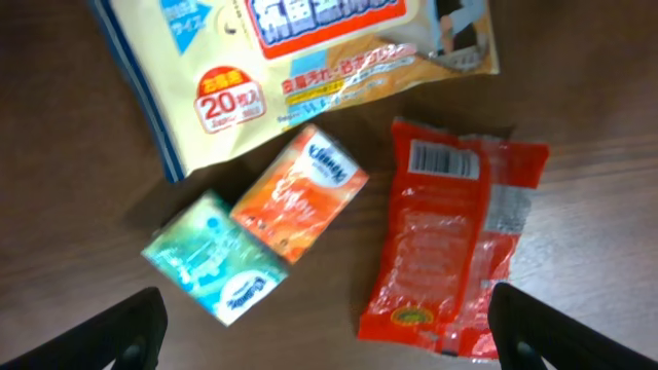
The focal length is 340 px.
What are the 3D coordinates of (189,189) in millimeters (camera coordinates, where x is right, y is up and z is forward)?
(-93, -3, 222)

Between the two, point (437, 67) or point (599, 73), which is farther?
point (599, 73)

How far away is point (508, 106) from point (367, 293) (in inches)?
6.81

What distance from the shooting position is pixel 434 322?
238mm

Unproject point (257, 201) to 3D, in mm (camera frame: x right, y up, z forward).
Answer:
(-43, -10, 201)

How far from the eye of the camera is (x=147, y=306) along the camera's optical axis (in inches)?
3.39

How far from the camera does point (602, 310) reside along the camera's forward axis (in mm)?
288

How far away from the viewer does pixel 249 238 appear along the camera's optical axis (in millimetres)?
208

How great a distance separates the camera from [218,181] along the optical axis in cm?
22.3

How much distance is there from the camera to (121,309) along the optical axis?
0.08 m

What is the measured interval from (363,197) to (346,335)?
0.11 m

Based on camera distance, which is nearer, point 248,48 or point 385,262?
point 248,48

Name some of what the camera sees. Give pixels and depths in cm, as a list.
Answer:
- teal tissue pack [217, 269]: 20.5 cm
- wipes pack [309, 72]: 19.2 cm
- orange tissue pack [299, 193]: 20.5 cm
- red snack packet [452, 242]: 21.7 cm

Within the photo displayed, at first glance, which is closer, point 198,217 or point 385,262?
point 198,217

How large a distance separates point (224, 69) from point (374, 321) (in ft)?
0.65

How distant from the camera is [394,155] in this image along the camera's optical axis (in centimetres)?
23.6

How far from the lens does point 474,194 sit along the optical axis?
21.1cm

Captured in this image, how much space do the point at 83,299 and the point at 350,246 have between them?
18.7 centimetres
